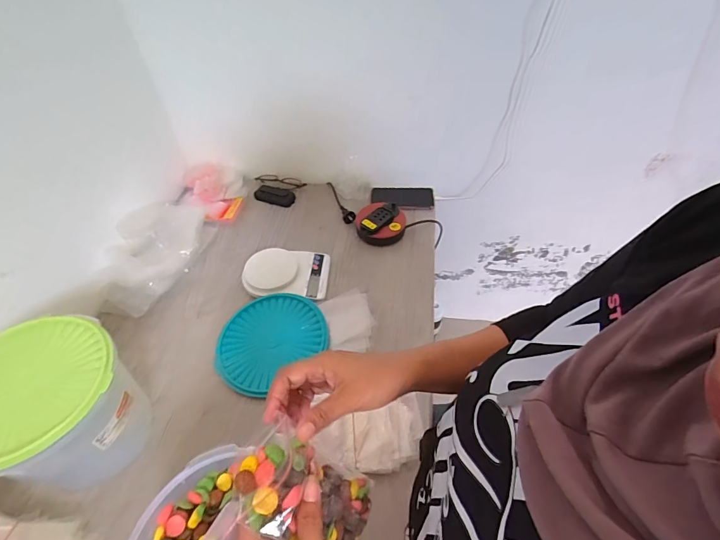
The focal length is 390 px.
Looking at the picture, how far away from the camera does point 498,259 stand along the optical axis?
4.206 ft

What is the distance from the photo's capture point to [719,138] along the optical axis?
87.1 cm

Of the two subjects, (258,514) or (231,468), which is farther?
(231,468)

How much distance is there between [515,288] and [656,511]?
1276 millimetres

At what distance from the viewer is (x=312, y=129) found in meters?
1.081

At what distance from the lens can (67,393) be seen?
516 mm

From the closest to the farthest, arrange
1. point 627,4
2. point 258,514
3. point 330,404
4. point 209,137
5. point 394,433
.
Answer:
point 258,514
point 330,404
point 394,433
point 627,4
point 209,137

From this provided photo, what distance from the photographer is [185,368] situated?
74.2cm

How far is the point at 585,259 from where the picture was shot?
48.15 inches

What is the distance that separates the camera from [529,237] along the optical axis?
118.5 cm

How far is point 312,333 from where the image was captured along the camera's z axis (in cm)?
75.3

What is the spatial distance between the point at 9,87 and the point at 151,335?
70.8 cm

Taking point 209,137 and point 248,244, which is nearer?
point 248,244

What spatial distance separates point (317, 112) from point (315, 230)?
1.043ft

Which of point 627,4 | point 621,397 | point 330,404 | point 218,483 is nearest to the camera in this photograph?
point 621,397

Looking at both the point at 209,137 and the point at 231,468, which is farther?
the point at 209,137

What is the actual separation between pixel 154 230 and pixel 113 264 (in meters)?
0.111

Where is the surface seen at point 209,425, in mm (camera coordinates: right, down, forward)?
(-261, 270, 694)

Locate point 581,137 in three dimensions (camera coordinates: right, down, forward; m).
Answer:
(0.545, -0.327, 0.936)

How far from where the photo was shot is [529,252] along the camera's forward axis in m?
1.241

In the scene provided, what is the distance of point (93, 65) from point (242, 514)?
1040 mm

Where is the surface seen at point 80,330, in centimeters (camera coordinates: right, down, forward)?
(-39.6, 8.5, 56.7)

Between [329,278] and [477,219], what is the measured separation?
514 mm
